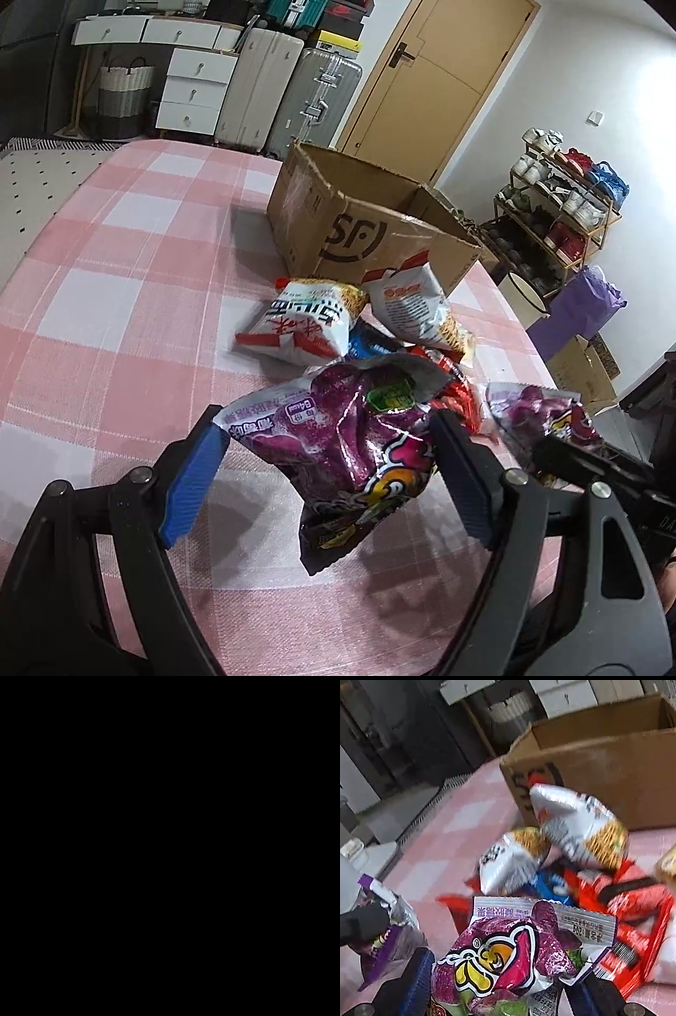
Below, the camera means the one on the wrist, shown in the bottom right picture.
[request] Looking at this photo, what's the depth of the spot at pixel (592, 714), in mm?
[reply] Approx. 343 millimetres
[request] How far does the spot at pixel (530, 729) lie from the point of view of this shot, in mm?
[reply] Approx. 380 millimetres
[request] Is the spot at pixel (626, 974) less than 84 millimetres out from the lens? True or false?
[reply] False
[request] What's the depth to the spot at pixel (454, 929), in mm?
[reply] Approx. 292 millimetres
[request] Depth check: which is nearer the camera, the spot at pixel (353, 681) or the spot at pixel (352, 767)?
[reply] The spot at pixel (353, 681)
[request] Tell me the distance from the viewpoint to the spot at pixel (487, 893). Answer in mm.
[reply] Approx. 235 millimetres
[request] For the log: distance between the spot at pixel (454, 929) and the spot at pixel (353, 681), in mm?
[reply] Approx. 2584 millimetres
